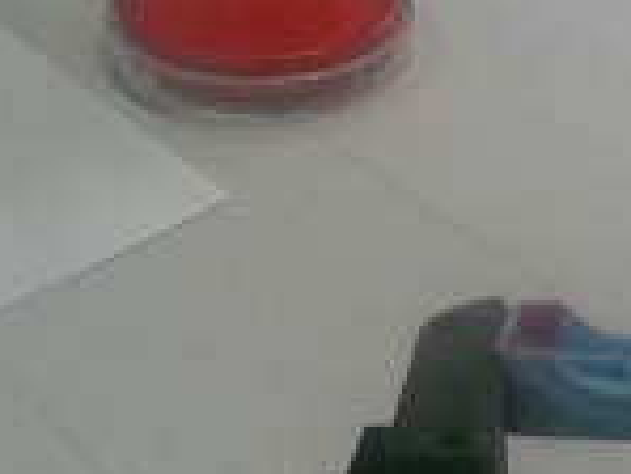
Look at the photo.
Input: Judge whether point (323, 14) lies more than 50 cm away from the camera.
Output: nope
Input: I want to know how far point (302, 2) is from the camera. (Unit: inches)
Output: 10.5 in
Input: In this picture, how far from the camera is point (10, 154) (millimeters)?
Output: 240 mm
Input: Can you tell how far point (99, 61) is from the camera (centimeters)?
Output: 27.2 cm
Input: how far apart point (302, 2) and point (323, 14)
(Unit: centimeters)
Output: 0.9 cm
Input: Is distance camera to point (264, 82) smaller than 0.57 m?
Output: yep
